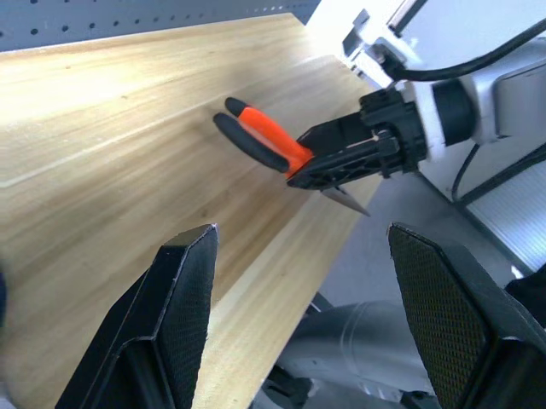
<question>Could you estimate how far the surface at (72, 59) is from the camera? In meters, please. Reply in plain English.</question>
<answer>Maybe 0.285 m.</answer>
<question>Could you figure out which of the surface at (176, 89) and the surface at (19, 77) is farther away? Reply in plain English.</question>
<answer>The surface at (176, 89) is further.</answer>
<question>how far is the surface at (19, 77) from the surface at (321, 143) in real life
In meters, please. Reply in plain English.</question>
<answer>About 0.236 m apart.</answer>
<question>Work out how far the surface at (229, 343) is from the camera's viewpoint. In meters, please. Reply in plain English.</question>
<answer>Depth: 0.220 m.</answer>
